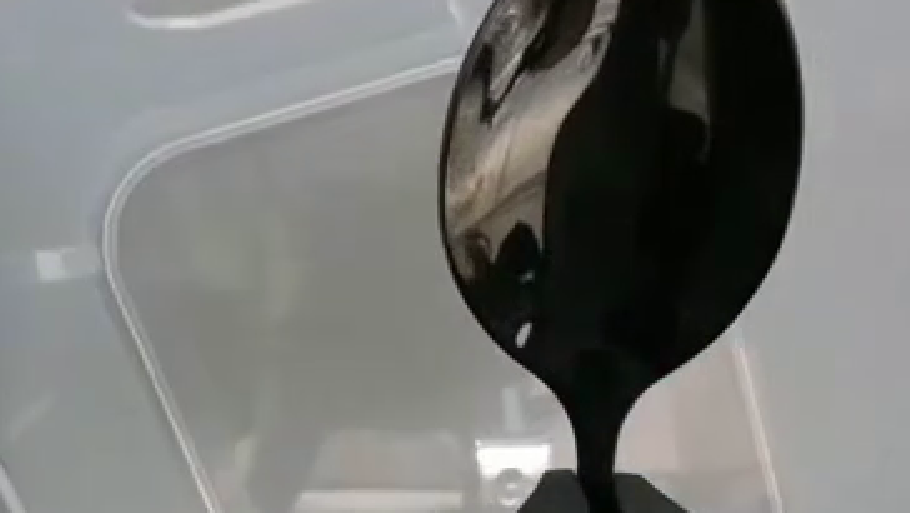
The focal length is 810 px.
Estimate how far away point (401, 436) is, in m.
0.168
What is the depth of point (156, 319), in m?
0.153
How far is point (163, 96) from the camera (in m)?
0.146
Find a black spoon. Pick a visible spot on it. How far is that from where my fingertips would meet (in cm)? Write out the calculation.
Where the fingertips would meet: pixel (597, 507), depth: about 11.0 cm
Black spoon: pixel (623, 143), depth: about 8.9 cm
Ahead = object depth - fingertip depth = 8.9 - 11.0 = -2.1 cm
Right of the fingertips: about 0.1 cm
Down from the fingertips: about -4.3 cm
Distance = sqrt(ahead^2 + right^2 + down^2) = sqrt((-2.1)^2 + 0.1^2 + (-4.3)^2) = 4.8 cm
